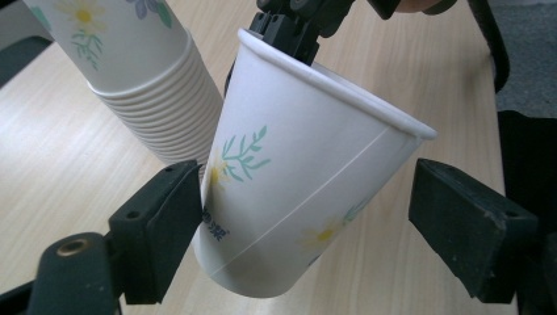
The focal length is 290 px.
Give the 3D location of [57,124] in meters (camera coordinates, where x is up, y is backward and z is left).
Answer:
(0.040, -0.332, 0.260)

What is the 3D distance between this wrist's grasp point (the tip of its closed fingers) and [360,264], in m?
0.102

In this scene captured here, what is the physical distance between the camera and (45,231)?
24.7 centimetres

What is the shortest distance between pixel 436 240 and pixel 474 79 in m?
0.228

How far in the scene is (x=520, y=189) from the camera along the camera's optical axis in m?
0.261

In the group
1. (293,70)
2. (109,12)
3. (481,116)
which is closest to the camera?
(293,70)

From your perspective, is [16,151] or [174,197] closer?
[174,197]

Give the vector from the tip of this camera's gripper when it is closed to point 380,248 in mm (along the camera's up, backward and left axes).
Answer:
(-52, -73, -57)

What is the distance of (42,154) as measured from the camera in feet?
1.003

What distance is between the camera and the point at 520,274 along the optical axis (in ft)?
0.204

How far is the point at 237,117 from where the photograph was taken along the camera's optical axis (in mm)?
80

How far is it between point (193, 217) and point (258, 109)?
39 mm

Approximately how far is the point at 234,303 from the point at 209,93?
14.4cm

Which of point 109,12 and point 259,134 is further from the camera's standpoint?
point 109,12

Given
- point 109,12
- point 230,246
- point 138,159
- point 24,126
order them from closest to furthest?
1. point 230,246
2. point 109,12
3. point 138,159
4. point 24,126

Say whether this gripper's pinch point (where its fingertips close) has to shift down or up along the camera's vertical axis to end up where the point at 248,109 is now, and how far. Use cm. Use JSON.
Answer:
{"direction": "up", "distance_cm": 2.0}

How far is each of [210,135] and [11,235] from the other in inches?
8.15

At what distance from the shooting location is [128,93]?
16.6 cm

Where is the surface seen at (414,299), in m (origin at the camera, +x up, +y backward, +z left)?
(-0.084, -0.167, -0.080)

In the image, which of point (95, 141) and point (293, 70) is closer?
point (293, 70)

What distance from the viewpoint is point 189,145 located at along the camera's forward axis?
212 mm

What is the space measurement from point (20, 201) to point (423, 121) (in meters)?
0.378

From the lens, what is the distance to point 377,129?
0.068 m

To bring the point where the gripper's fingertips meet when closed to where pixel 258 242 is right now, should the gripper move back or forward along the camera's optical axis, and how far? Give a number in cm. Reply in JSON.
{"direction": "back", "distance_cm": 2.6}

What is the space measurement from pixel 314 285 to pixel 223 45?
29.6 centimetres

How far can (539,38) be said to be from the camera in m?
1.054

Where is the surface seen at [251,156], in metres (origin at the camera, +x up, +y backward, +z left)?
(0.000, -0.078, 0.007)
